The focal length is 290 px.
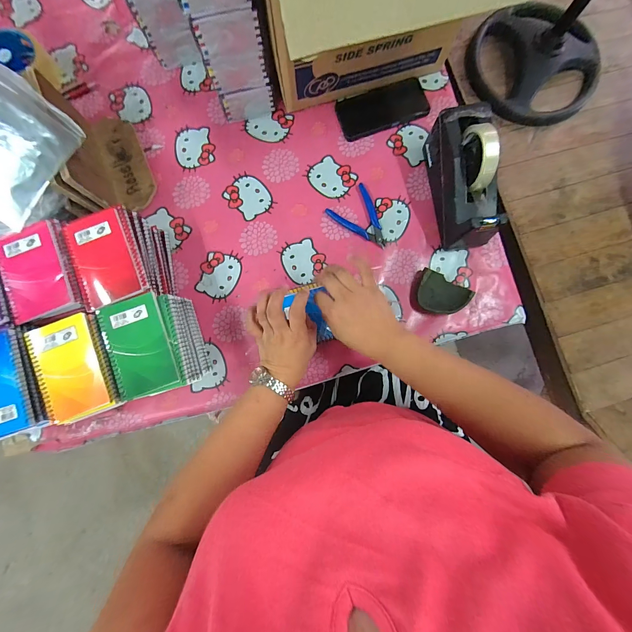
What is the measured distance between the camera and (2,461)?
3.606ft

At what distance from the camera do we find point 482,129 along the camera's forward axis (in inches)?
16.95

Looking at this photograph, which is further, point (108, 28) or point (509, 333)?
point (509, 333)

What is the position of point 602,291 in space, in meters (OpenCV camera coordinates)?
(0.842, -0.072, 0.861)

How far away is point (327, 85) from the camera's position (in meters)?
0.51

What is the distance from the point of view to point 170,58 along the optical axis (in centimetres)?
55.4

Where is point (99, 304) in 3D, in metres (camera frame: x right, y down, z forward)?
(-0.298, -0.016, 0.403)

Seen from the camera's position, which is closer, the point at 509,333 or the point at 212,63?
the point at 212,63

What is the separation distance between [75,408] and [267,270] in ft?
1.11

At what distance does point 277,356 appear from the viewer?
0.40 m

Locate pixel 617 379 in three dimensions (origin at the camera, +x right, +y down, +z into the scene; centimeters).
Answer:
(85.3, 18.1, 83.0)

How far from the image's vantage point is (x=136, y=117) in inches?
21.60

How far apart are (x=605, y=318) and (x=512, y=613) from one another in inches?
41.03

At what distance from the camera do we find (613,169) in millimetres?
886

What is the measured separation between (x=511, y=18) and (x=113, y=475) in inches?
81.17

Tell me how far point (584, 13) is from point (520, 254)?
848 mm

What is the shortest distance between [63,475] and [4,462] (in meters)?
0.21

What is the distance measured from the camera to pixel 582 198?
0.86 meters

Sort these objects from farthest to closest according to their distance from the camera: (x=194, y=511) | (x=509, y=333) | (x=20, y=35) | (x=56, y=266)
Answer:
(x=509, y=333) → (x=20, y=35) → (x=56, y=266) → (x=194, y=511)

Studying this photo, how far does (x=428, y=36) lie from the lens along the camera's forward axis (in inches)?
18.55

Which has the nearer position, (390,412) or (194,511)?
(194,511)

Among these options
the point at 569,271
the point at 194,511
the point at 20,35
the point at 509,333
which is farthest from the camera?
the point at 509,333

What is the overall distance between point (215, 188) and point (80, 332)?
0.32m
